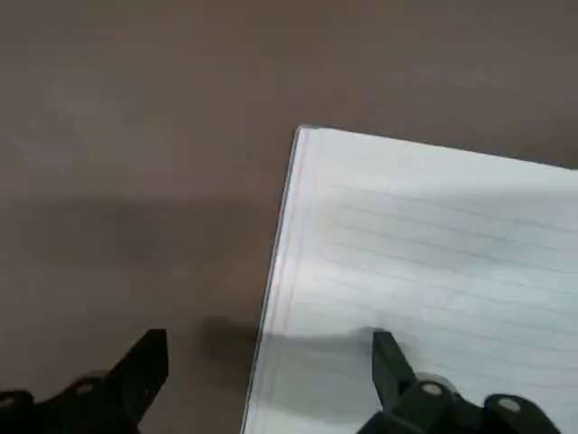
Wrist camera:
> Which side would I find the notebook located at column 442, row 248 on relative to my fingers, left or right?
Right.
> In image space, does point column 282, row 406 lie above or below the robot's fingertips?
Below.
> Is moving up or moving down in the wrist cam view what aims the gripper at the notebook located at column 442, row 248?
Up.
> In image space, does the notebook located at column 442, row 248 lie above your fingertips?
Yes.
